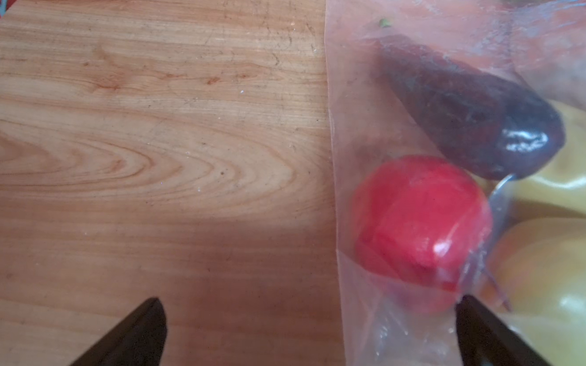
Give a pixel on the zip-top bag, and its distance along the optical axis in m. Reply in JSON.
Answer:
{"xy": [420, 6], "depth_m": 0.239}

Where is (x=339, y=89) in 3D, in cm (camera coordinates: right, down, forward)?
(3.4, -6.3, 20.5)

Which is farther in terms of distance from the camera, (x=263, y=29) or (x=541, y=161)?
(x=263, y=29)

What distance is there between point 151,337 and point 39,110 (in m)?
0.18

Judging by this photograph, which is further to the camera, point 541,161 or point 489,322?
point 541,161

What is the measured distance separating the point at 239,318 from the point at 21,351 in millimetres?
95

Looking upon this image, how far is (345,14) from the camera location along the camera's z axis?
23.5 centimetres

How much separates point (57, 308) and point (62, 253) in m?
0.03

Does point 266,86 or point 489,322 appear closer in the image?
point 489,322

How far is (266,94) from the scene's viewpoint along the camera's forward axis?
0.20 metres

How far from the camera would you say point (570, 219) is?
0.12 m

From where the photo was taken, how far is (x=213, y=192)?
17.7cm

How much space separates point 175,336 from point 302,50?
0.610 feet

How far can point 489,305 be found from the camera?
114 mm

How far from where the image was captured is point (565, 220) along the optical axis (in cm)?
11.9

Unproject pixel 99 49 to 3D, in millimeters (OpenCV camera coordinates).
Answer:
(-145, -94, 221)

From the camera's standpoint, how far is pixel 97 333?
0.498 feet

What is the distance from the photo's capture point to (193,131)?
0.632ft
